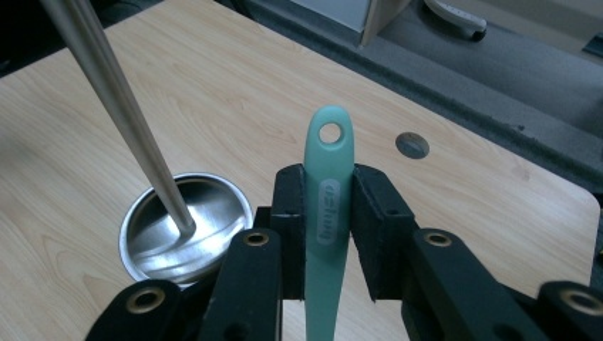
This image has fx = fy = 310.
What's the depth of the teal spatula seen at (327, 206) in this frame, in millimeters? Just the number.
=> 102
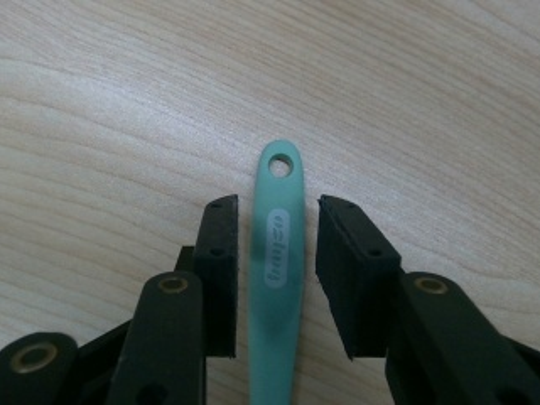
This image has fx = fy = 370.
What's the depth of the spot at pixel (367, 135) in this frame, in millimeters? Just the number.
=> 127
